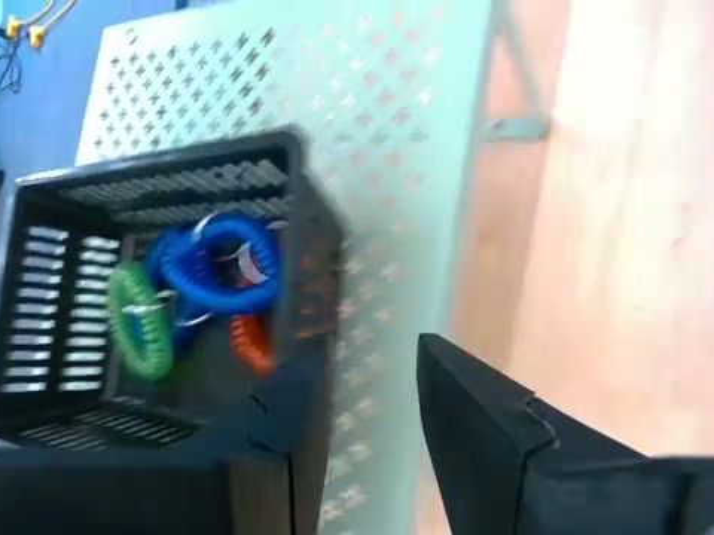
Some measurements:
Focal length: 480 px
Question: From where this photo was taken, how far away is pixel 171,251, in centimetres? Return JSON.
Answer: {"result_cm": 21.6}

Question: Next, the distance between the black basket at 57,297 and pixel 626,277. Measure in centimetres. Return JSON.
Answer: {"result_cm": 29.8}

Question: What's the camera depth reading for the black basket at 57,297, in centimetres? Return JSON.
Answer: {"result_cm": 22.2}

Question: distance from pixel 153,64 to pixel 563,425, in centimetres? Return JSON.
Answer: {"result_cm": 26.5}

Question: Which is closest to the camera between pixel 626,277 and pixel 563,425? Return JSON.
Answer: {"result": "pixel 563,425"}

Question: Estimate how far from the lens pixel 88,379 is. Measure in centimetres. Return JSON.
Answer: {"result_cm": 23.5}

